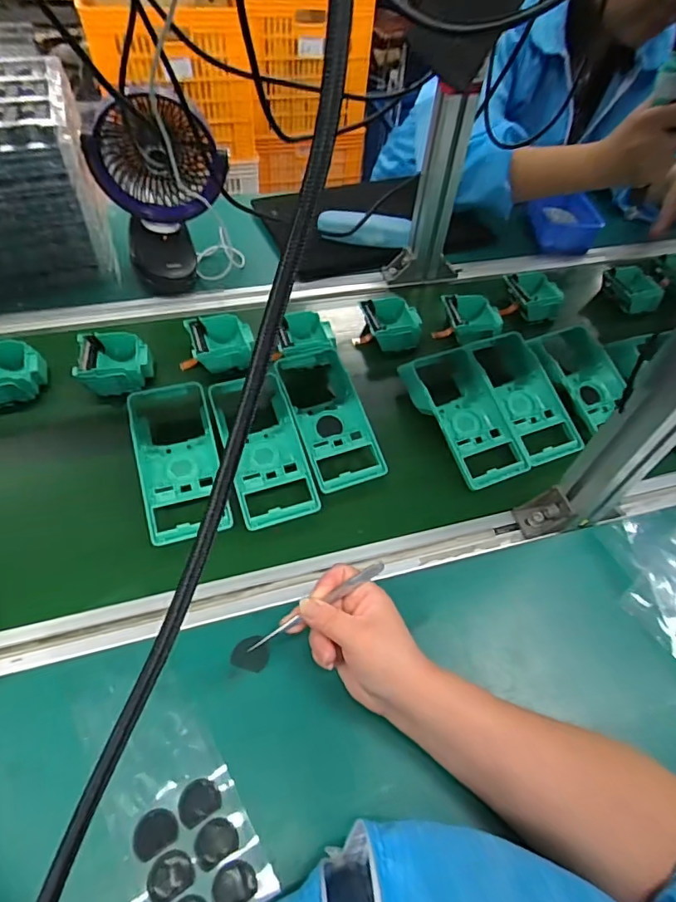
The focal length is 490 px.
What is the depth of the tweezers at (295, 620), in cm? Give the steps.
Edge pixels: (246, 649), (383, 564)
Real size across the view ≈ 13.0 cm
Apparent size = √((383 − 246)² + (649 − 564)²) = 161 px
Depth = focal length × real size ÷ apparent size = 490 × 13.0 ÷ 161 = 39.6 cm
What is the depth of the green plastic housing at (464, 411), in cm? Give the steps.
Edge pixels: (431, 355), (495, 484)
Real size across the view ≈ 17.3 cm
Apparent size = √((495 − 431)² + (484 − 355)²) = 144 px
Depth = focal length × real size ÷ apparent size = 490 × 17.3 ÷ 144 = 58.9 cm
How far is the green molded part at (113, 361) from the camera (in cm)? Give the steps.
Edge pixels: (72, 369), (154, 369)
Real size across the view ≈ 10.3 cm
Apparent size = 154 − 72 = 82 px
Depth = focal length × real size ÷ apparent size = 490 × 10.3 ÷ 82 = 61.5 cm
